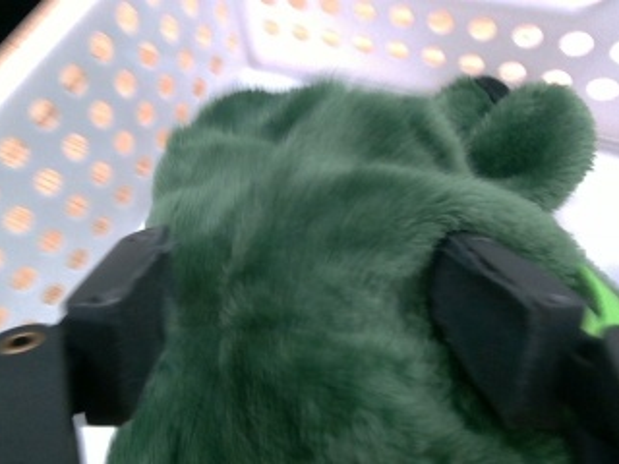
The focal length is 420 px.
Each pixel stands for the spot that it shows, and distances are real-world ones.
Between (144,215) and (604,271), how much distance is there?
0.560ft

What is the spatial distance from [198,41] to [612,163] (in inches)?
6.62

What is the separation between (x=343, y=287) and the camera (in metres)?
0.080

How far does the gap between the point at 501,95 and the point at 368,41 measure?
2.29 inches

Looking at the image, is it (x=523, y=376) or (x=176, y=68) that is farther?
(x=176, y=68)

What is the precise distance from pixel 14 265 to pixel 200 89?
0.104m

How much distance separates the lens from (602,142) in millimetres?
171

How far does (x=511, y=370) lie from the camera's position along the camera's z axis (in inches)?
2.75

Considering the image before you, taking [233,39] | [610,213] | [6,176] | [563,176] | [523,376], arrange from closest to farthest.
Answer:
1. [523,376]
2. [6,176]
3. [563,176]
4. [610,213]
5. [233,39]

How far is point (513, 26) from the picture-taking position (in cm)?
15.2

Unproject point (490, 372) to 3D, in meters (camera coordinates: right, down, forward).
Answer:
(0.030, 0.024, 0.074)

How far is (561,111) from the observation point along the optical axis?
5.53 inches

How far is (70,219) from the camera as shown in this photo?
138 millimetres

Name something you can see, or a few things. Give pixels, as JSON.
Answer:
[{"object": "dark green plush toy", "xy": [324, 281]}]

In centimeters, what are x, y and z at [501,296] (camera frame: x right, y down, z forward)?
(3.1, 1.0, 7.1)

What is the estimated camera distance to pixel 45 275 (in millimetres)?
135

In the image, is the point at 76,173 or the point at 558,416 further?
the point at 76,173

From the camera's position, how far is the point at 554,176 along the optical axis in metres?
0.134
